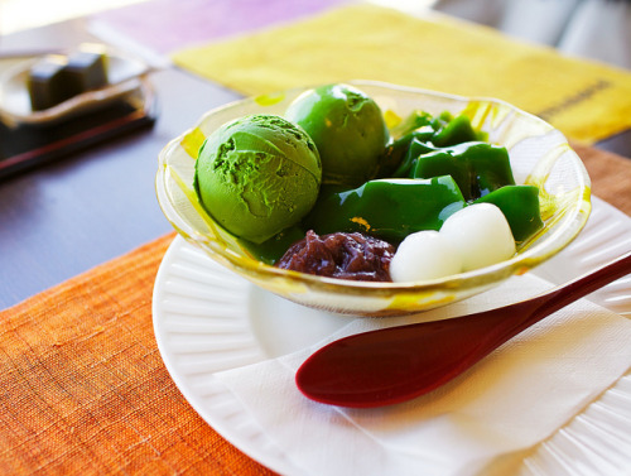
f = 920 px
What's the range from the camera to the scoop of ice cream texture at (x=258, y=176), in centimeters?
around 32.9 centimeters
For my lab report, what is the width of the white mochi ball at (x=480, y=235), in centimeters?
around 2.5 centimeters
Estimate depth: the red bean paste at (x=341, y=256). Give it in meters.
around 0.305 meters
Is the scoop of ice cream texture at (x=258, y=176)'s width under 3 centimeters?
no
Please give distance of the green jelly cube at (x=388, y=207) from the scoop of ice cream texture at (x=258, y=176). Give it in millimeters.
around 48 millimeters
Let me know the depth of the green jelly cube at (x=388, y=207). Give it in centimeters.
around 33.0 centimeters
